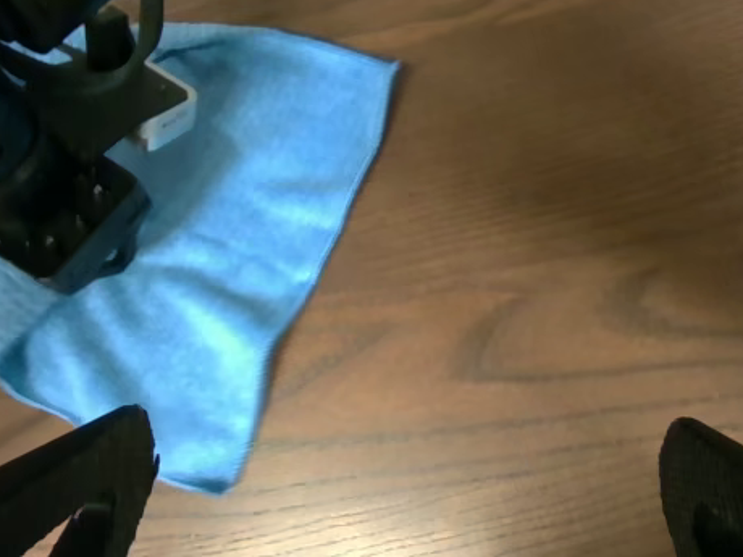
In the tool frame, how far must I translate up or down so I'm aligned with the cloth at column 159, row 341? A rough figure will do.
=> 11 cm down
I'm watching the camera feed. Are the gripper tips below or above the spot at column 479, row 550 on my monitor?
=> above
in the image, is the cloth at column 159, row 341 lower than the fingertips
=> no
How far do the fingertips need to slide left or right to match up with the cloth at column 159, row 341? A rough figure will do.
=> 15 cm left
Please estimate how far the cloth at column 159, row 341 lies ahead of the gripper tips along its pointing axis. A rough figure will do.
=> 20 cm
